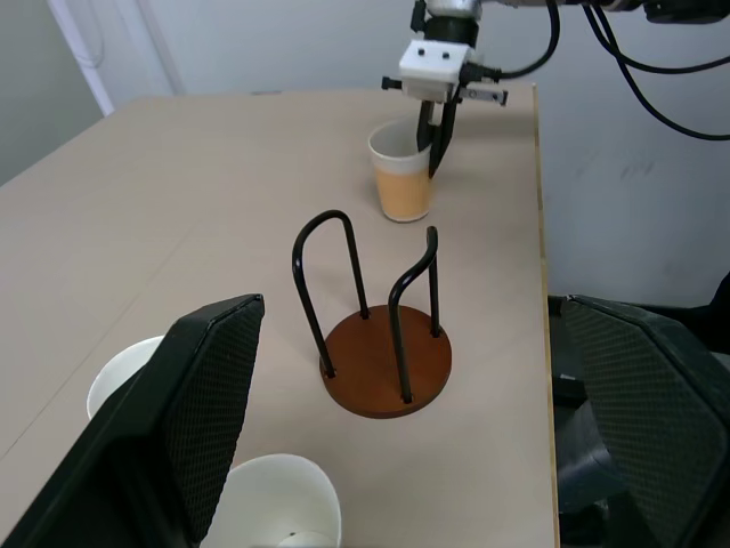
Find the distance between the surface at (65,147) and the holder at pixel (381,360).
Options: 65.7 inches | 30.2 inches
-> 30.2 inches
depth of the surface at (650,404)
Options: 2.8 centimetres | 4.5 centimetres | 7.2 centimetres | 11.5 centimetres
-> 7.2 centimetres
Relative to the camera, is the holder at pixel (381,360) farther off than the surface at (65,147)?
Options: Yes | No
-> No
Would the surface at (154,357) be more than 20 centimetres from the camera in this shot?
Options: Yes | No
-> No
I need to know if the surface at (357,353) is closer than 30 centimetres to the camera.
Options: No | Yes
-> No
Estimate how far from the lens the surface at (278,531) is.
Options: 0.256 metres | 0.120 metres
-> 0.256 metres
